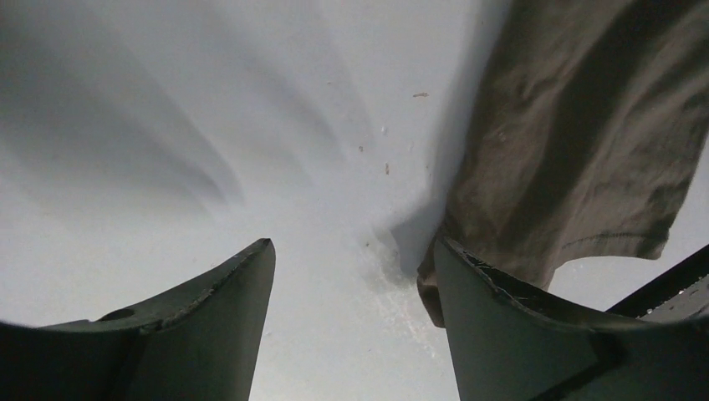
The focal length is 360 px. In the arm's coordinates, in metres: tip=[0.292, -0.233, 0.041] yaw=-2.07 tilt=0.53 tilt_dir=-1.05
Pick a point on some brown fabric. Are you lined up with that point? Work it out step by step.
Brown fabric: at (589, 125)
Spot straight below the gripper: (334, 213)
Gap right in the image ≈ 0.136 m
Gap up in the image ≈ 0.037 m
Image right, in the arm's axes = (cos(yaw), sin(yaw)) = (cos(-2.07), sin(-2.07)) = (-0.479, -0.878)
Image up, in the arm's axes = (-sin(yaw), cos(yaw)) = (0.878, -0.479)
Move = gap right × image right + gap up × image up = 0.136 × (-0.479, -0.878) + 0.037 × (0.878, -0.479) = (-0.033, -0.137) m
New position = tip + move = (0.292, -0.233) + (-0.033, -0.137) = (0.259, -0.370) m
Distance to move = √((-0.033)² + (-0.137)²) = 0.141 m
Lined up (within 0.02 m)? 0.141 ≥ 0.02, so no
